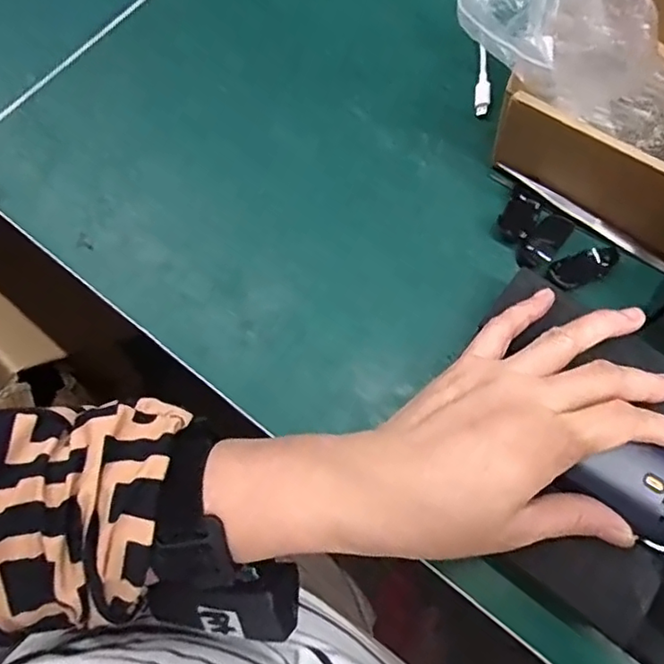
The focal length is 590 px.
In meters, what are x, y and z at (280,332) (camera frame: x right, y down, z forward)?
(-0.031, 0.000, 0.366)

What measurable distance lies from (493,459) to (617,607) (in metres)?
0.10

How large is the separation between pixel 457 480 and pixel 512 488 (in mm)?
23

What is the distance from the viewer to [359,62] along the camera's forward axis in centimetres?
43.0

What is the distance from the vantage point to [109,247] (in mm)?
394

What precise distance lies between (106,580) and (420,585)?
68.4 cm

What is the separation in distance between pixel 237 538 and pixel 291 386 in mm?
106

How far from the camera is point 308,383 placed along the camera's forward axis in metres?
0.35

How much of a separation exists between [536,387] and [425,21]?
1.022 ft

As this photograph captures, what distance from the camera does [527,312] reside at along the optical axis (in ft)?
1.00

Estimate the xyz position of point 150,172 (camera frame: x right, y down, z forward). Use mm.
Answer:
(-119, -106, 392)

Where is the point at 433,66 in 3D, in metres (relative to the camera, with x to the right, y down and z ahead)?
(0.074, -0.192, 0.420)

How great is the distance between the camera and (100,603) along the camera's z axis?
271mm

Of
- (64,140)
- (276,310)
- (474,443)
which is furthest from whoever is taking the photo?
(64,140)

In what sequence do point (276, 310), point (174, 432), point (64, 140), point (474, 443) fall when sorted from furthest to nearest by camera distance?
point (64, 140) > point (276, 310) > point (174, 432) > point (474, 443)

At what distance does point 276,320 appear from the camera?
1.208ft

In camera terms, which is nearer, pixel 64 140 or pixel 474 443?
pixel 474 443

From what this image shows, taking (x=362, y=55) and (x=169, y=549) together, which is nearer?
(x=169, y=549)

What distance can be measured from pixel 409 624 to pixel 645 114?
73.3cm

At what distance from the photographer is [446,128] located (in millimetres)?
402

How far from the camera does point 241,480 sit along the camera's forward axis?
0.879ft

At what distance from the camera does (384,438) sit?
0.27 meters

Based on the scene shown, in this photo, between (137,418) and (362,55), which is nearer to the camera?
(137,418)
